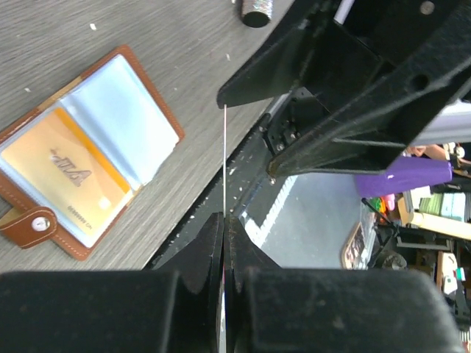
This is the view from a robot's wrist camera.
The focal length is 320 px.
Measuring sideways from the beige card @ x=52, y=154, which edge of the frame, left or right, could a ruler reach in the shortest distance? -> left
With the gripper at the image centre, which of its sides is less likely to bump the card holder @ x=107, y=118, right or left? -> right
